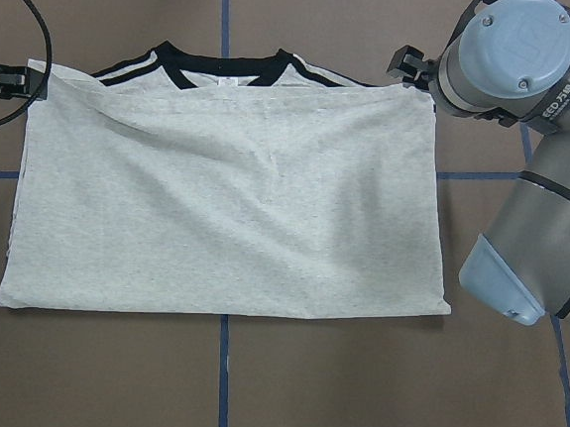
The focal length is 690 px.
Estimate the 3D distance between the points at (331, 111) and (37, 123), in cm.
38.5
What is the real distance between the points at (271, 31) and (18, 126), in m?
0.374
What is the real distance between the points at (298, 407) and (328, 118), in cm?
38.0
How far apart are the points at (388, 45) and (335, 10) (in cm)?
9.2
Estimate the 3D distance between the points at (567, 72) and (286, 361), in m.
0.434
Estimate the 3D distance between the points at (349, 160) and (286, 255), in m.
0.161
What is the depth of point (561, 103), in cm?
53.8
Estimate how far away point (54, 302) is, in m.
0.825
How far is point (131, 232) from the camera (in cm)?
86.2
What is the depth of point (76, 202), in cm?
86.6
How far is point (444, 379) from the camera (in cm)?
80.9
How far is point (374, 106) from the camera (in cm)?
92.2
